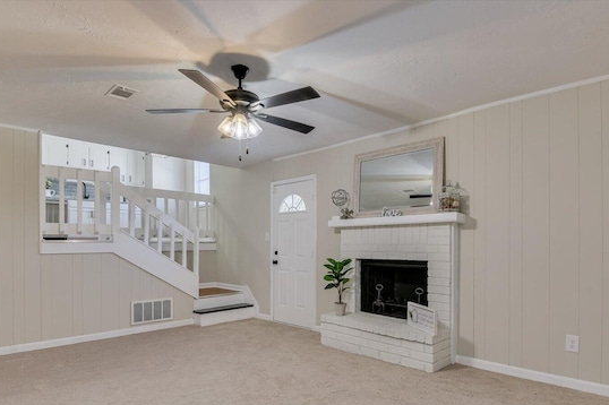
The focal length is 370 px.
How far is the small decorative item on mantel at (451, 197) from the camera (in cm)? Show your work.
Edge pixels: (449, 181), (449, 211)
Real span ≈ 28.1 cm
Apparent span = 211 - 181 = 30 px
Distance from the camera = focal length × real span / apparent span = 370 × 28.1 / 30 = 346.6 cm
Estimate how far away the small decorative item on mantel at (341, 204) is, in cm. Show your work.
Edge pixels: (338, 188), (345, 219)
Real span ≈ 37.2 cm
Apparent span = √((345 - 338)² + (219 - 188)²) = 32 px
Distance from the camera = focal length × real span / apparent span = 370 × 37.2 / 32 = 430.1 cm
